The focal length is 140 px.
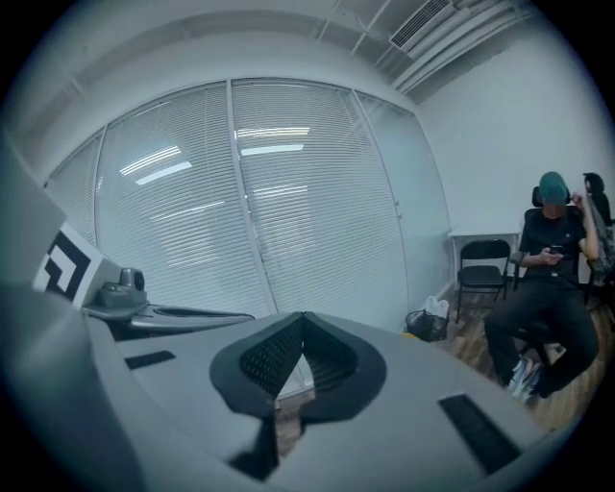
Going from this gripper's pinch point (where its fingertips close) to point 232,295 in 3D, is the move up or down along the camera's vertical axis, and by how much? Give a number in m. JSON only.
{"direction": "down", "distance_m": 0.234}

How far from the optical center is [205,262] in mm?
686

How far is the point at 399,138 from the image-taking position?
3.770ft

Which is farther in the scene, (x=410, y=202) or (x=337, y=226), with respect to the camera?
(x=410, y=202)

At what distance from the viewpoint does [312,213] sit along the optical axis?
85.6cm

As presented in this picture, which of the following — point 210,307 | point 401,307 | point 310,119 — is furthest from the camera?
point 401,307

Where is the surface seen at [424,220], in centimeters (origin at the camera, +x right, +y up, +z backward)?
(109.8, 22.1, -115.5)

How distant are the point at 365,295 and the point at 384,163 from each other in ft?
3.515

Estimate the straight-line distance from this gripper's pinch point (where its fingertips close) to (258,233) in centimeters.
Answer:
71.9

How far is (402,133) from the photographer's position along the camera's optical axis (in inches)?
46.39

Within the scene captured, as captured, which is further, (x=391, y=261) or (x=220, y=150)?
(x=391, y=261)

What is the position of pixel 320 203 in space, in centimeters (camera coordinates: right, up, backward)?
(7.1, 25.1, -87.3)

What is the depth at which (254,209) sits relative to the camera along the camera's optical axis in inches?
30.03

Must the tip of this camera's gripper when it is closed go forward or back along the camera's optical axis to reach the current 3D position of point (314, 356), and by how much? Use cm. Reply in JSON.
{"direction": "back", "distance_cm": 2.0}

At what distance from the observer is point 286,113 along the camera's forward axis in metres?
0.839

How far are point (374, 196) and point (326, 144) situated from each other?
51.4 cm

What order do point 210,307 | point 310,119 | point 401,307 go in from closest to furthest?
point 210,307, point 310,119, point 401,307

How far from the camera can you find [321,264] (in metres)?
0.857

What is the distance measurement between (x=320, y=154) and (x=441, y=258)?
1590 millimetres

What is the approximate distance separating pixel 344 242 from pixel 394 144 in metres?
1.145

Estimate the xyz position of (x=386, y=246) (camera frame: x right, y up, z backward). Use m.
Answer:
(0.580, -0.021, -1.002)

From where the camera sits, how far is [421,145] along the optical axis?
4.161 ft

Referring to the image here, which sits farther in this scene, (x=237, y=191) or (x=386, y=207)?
(x=386, y=207)

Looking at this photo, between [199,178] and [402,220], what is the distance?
1.466 metres

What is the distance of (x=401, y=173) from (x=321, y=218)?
92.6 centimetres

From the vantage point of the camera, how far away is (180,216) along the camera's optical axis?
2.124 ft

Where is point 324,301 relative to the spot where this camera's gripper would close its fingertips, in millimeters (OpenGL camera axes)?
(101, -302, -747)
